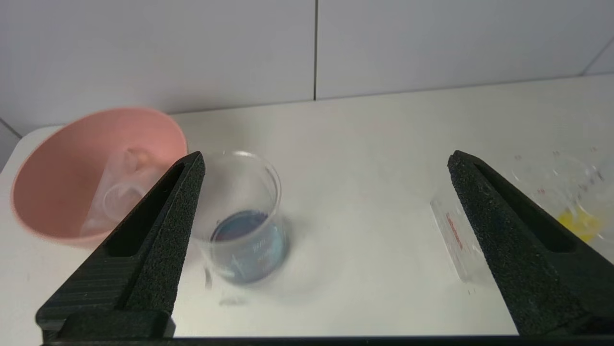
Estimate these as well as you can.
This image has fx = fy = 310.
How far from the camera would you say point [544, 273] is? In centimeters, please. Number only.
7.0

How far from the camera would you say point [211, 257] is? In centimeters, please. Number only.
23.3

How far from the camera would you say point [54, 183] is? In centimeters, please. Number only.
30.0

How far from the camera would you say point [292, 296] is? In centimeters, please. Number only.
28.7

